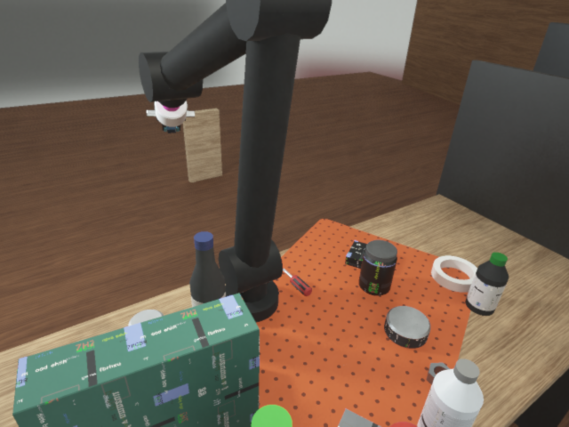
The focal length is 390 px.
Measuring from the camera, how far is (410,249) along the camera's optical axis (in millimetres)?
1010

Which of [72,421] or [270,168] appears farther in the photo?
[270,168]

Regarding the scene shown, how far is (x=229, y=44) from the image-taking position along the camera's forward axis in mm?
535

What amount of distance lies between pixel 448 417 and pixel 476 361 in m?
0.231

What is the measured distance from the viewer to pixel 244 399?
405 mm

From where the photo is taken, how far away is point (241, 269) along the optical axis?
71.2cm

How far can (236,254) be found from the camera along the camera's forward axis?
71.9cm

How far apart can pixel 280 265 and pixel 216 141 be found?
2.027m

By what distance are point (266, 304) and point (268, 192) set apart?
0.868 ft

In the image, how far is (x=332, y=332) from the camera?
76.1 cm

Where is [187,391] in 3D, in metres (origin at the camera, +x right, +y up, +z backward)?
(-0.090, -0.165, -0.359)

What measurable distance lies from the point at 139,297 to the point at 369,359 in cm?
128.4

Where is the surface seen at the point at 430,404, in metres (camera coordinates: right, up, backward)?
(0.209, -0.273, -0.549)

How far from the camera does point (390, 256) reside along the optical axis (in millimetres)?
800

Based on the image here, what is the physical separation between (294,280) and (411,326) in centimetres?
26.1

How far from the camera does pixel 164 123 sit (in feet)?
2.964

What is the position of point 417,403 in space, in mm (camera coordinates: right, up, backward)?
(220, -315, -636)

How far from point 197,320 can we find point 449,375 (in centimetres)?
37.0

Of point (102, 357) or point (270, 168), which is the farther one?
point (270, 168)

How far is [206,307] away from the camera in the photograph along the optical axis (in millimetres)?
383
